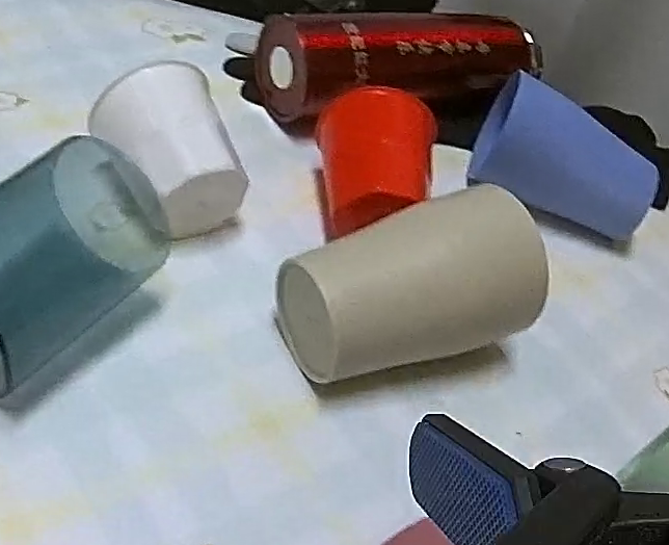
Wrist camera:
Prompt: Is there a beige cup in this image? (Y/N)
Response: Y

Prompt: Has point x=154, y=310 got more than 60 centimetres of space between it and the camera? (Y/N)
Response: N

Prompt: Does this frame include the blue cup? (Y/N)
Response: Y

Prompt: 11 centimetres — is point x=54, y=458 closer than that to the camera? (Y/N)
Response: N

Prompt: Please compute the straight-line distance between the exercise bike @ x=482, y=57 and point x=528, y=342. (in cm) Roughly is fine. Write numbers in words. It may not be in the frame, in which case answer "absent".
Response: absent

